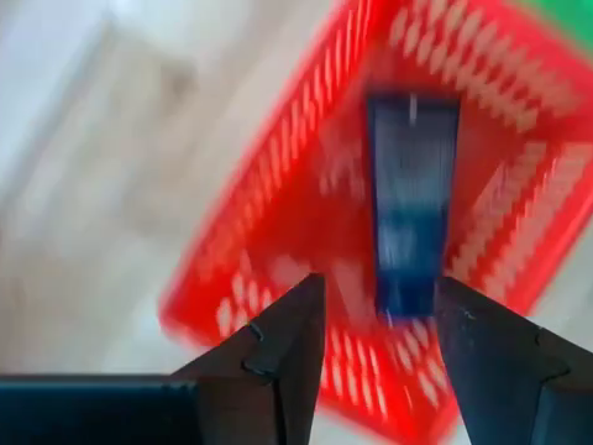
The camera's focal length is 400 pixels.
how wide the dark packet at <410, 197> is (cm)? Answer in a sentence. The real width of the dark packet at <410, 197> is roughly 3.0 cm.
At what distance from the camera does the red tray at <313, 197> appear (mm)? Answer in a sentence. Relative to the camera, the red tray at <313, 197> sits at a depth of 178 mm.
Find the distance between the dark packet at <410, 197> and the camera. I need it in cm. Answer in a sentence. The camera is separated from the dark packet at <410, 197> by 15.6 cm.
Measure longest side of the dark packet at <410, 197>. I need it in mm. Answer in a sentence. The real-world length of the dark packet at <410, 197> comes to approximately 90 mm.
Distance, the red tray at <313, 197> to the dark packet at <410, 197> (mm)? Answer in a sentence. Measured point to point, the red tray at <313, 197> and the dark packet at <410, 197> are 45 mm apart.
